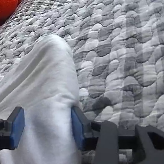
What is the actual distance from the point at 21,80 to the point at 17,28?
0.25m

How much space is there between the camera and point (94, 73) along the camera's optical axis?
19.1cm

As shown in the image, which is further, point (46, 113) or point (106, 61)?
point (106, 61)

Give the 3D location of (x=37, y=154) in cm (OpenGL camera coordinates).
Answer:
(-2.6, -4.6, -12.0)

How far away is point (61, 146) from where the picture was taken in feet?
0.39

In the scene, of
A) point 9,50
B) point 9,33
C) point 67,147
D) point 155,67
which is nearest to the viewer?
point 67,147

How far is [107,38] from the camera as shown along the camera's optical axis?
0.22 metres

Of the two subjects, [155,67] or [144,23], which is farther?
[144,23]

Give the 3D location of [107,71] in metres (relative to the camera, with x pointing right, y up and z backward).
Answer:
(0.023, 0.009, -0.182)

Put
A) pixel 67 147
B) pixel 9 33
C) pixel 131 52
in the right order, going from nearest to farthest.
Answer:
pixel 67 147, pixel 131 52, pixel 9 33

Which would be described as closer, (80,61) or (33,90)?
(33,90)

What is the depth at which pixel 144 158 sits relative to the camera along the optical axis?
6.7 centimetres

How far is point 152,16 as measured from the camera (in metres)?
0.19

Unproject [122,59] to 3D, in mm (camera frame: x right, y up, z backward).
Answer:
(37, 19, -179)

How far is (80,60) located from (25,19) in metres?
0.40

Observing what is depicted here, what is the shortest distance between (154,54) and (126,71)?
28 mm

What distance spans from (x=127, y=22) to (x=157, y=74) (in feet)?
0.29

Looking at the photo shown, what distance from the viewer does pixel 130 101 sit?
147mm

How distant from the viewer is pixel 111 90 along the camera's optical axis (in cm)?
16.4

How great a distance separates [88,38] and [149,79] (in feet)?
0.36

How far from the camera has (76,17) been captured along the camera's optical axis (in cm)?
28.9

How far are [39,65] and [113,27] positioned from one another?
0.10 metres

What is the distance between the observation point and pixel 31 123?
0.445 feet
